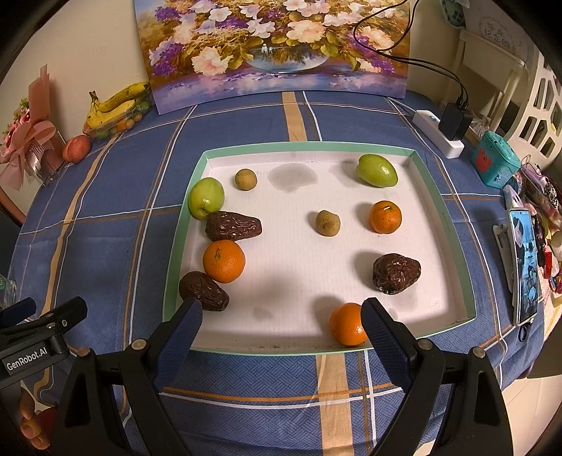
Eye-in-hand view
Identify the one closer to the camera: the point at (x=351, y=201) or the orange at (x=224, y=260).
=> The orange at (x=224, y=260)
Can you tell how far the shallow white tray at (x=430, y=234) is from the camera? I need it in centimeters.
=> 20.9 centimeters
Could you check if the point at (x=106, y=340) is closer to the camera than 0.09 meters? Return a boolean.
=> False
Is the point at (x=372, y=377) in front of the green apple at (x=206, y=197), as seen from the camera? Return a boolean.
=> True
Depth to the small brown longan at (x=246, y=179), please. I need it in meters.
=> 0.232 meters
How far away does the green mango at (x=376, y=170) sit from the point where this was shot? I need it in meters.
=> 0.217 meters
